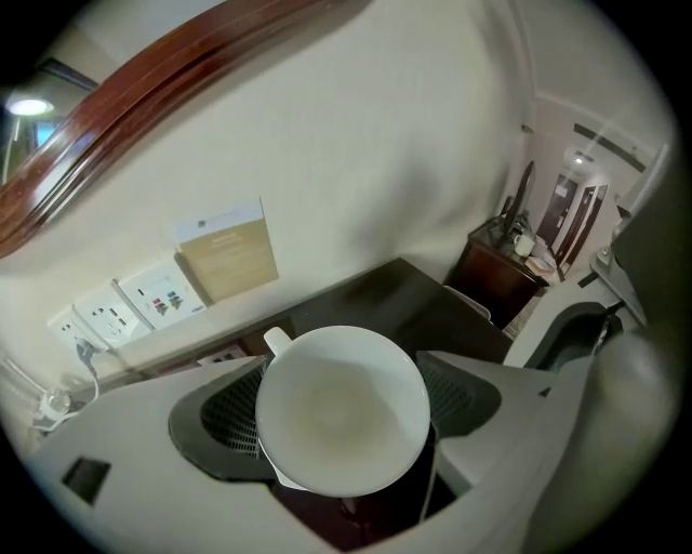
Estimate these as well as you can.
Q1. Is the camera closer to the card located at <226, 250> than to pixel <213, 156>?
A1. no

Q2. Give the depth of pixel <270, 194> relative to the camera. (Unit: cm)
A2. about 16.8 centimeters

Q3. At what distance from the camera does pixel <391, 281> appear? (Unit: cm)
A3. about 32.6 centimeters

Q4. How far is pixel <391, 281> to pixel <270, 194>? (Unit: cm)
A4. about 26.5 centimeters

